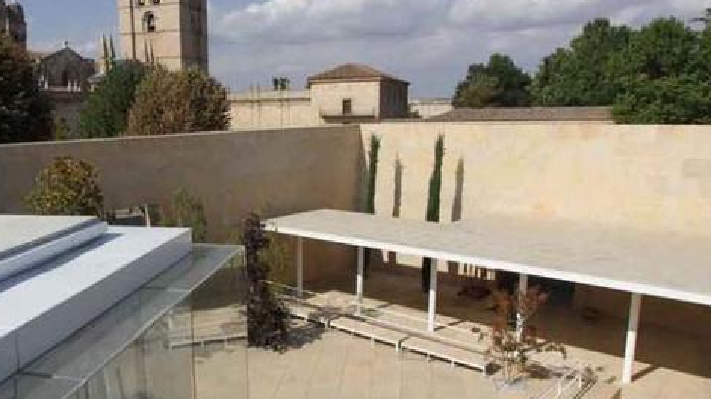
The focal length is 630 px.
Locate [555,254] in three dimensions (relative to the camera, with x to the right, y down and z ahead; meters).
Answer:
(4.20, 1.23, 14.63)

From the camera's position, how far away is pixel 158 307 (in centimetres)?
451

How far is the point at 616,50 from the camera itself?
5499 cm

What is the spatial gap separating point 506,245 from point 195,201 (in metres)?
7.55

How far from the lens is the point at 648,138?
17.7m

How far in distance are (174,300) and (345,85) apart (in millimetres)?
29694

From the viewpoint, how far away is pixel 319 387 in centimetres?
1244

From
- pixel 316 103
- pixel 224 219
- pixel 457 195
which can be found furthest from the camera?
pixel 316 103

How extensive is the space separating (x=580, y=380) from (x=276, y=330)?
6273mm

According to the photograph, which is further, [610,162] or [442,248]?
[610,162]

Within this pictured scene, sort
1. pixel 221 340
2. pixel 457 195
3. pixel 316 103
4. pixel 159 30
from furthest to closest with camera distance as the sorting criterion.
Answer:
1. pixel 159 30
2. pixel 316 103
3. pixel 457 195
4. pixel 221 340

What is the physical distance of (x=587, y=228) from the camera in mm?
17806

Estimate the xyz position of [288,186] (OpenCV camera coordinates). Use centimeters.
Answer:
(-215, -40, 1972)

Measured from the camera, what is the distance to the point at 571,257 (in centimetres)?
1439

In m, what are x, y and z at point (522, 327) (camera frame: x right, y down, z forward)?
(3.27, 2.59, 13.41)

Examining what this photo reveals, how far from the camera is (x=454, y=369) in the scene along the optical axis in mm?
13851

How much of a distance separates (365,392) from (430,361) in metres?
2.27

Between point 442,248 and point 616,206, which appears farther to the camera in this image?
point 616,206

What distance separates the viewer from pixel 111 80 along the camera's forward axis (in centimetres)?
2899

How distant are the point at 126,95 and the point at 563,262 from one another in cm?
2187

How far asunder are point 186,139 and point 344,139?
22.3 feet

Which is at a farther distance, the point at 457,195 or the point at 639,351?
the point at 457,195

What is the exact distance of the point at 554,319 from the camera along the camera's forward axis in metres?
17.9
